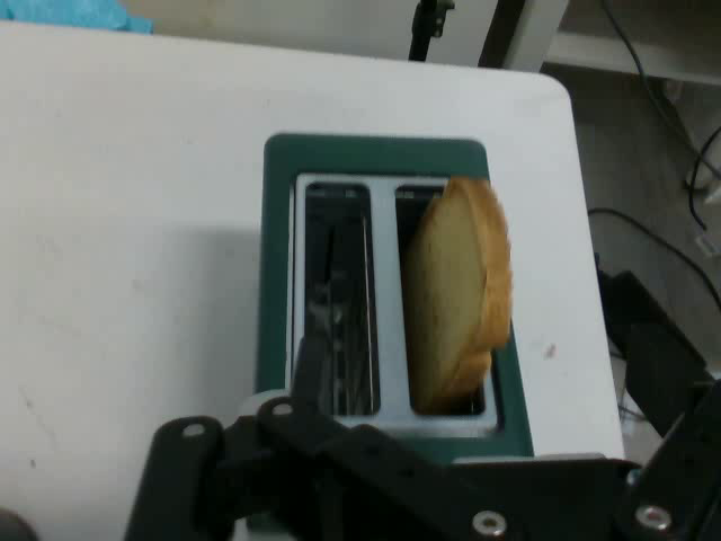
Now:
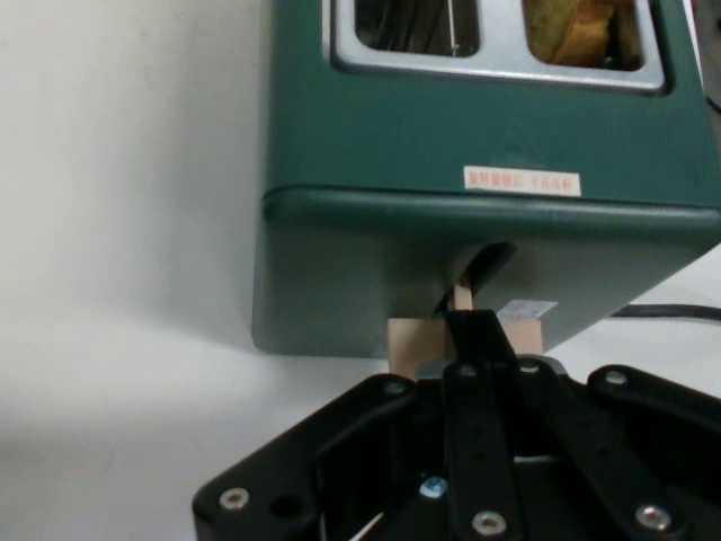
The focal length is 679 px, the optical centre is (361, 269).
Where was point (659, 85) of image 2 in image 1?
[494, 424]
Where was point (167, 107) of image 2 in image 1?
[192, 369]
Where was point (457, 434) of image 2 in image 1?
out of view
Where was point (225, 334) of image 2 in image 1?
out of view
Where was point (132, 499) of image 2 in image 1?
out of view
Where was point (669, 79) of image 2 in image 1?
[502, 418]
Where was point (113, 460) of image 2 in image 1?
out of view
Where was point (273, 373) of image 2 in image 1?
out of view
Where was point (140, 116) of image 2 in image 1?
[172, 378]
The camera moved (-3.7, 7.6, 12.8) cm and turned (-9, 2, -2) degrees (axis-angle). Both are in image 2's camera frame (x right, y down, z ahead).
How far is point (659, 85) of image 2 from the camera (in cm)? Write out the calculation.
In image 1: (494, 424)
Lens distortion: small
Without the rotation = (494, 424) rotated by (9, -2, 2) degrees = (463, 318)
Parallax in y = 318 − 85 = 233 px
Pixels from centre = 318 − 269 = 49 px
Depth = (focal length × move down − pixels from centre × move ahead) / parallax = (679 × 7.6 − 49 × 12.8) / 233 = (5160.4 − 627.2) / 233 = 4533.2 / 233 = 19.5 cm
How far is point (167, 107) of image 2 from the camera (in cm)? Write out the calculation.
In image 1: (192, 369)
Lens distortion: small
Without the rotation = (192, 369) rotated by (9, -2, 2) degrees = (167, 256)
Parallax in y = 256 − 107 = 149 px
Pixels from centre = 256 − 269 = -13 px
Depth = (focal length × move down − pixels from centre × move ahead) / parallax = (679 × 7.6 − (-13) × 12.8) / 149 = (5160.4 − (-166.4)) / 149 = 5326.8 / 149 = 35.8 cm
